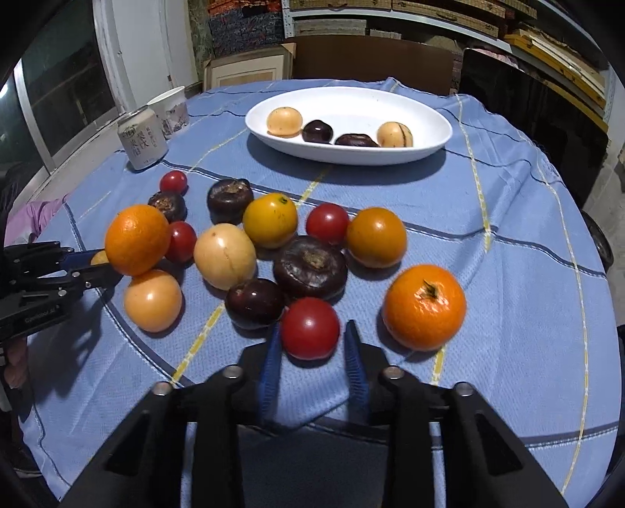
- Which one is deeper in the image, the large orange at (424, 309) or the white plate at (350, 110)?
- the white plate
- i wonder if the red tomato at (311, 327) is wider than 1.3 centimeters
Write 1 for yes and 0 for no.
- 1
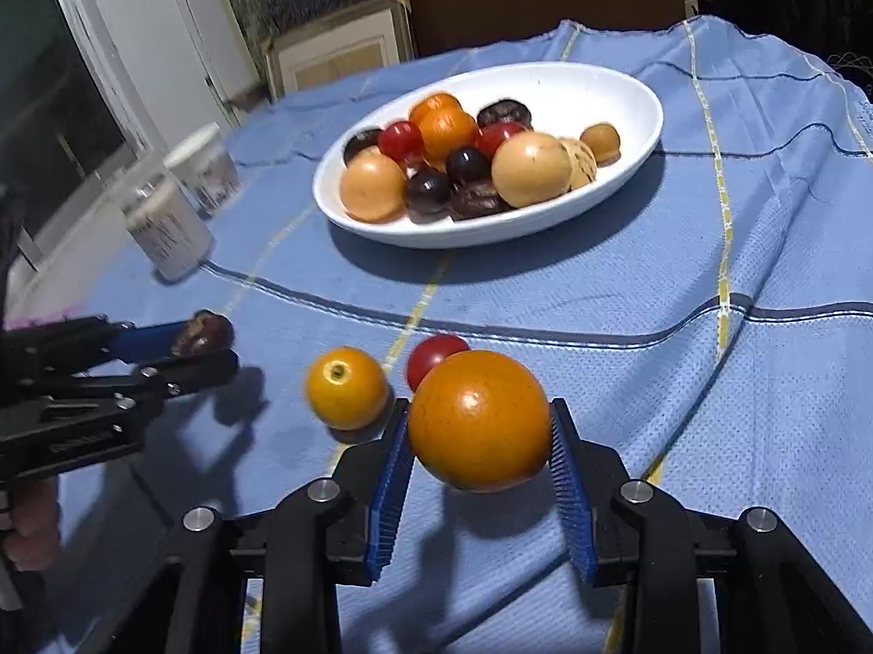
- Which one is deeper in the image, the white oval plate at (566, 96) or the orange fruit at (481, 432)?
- the white oval plate
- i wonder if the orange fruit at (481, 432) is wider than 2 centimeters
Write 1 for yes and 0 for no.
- 1
